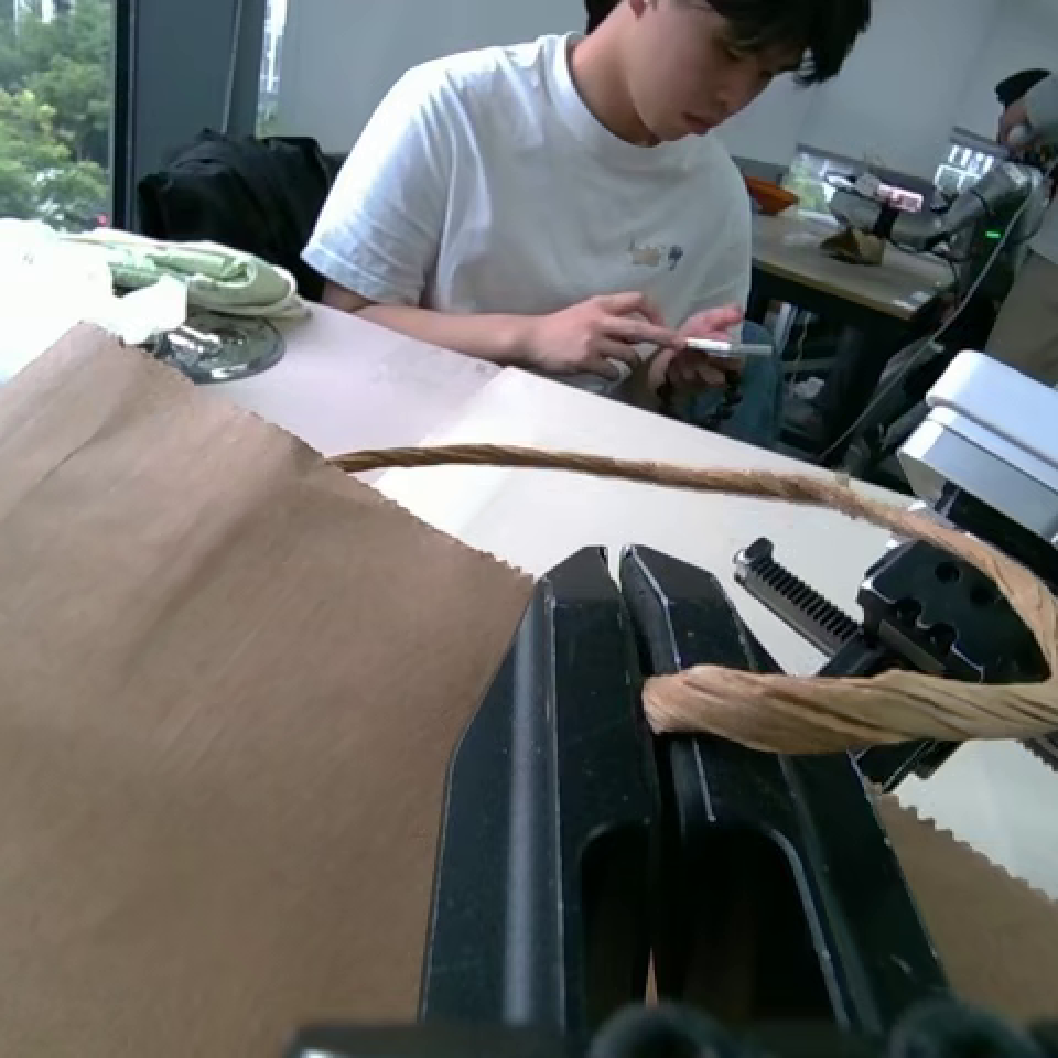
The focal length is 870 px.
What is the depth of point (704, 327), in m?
0.875
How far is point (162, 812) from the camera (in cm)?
10.0
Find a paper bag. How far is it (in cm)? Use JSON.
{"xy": [166, 677], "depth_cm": 10.3}
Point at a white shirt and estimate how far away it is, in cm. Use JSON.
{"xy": [486, 197], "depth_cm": 85.4}
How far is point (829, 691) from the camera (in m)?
0.062
